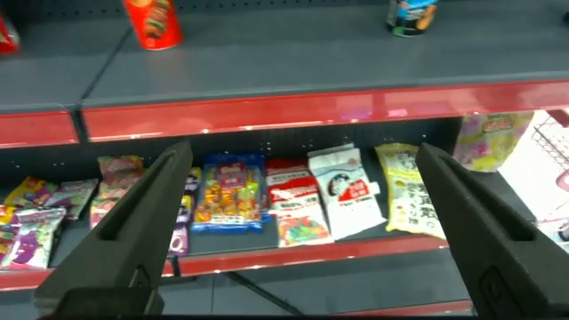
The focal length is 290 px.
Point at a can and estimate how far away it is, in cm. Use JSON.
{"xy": [161, 32], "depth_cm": 43.4}
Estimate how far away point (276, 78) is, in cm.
37.6
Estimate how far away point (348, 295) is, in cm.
95.3
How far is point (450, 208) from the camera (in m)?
0.102
